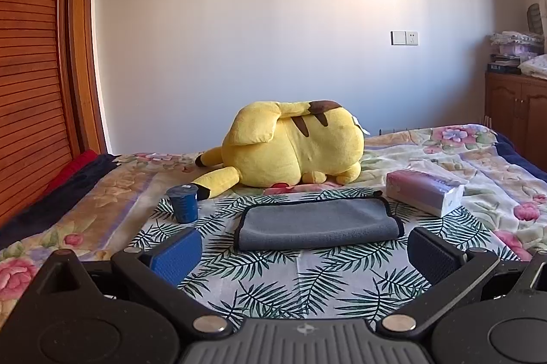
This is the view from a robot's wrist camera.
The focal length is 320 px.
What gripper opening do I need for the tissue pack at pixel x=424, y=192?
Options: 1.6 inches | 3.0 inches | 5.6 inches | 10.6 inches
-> 3.0 inches
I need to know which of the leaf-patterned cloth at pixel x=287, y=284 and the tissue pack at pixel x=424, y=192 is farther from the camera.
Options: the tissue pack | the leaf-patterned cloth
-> the tissue pack
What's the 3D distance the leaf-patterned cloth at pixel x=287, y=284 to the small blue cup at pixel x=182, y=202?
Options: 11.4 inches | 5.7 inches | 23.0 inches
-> 11.4 inches
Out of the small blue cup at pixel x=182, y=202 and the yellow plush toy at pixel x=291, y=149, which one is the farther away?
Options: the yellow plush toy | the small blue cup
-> the yellow plush toy
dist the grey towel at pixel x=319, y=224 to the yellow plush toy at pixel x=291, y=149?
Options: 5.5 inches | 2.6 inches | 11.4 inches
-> 11.4 inches
